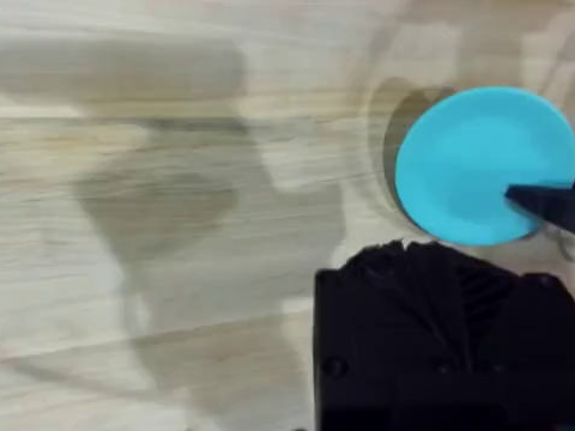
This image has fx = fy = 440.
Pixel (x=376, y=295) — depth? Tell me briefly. I'd estimate 157 millimetres.
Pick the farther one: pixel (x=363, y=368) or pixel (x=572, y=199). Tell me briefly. Pixel (x=572, y=199) is more distant.
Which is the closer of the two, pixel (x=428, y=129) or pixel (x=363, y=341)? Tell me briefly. Pretty sure it's pixel (x=363, y=341).
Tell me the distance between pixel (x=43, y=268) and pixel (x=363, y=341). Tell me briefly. Approximately 209 millimetres.
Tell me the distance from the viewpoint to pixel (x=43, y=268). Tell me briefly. I'd estimate 261 millimetres.
